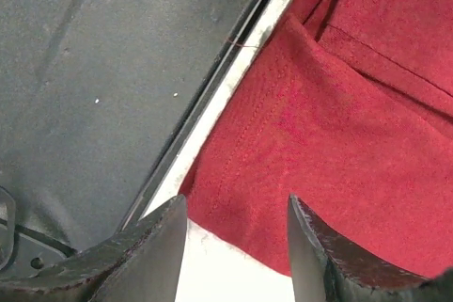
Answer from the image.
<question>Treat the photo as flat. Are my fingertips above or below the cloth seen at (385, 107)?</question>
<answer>below</answer>
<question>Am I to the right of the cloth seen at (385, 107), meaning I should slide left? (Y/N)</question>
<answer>N</answer>
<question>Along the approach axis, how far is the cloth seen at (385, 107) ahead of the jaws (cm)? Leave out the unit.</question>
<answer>6.9</answer>
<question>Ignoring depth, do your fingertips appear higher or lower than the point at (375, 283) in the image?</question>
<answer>higher</answer>
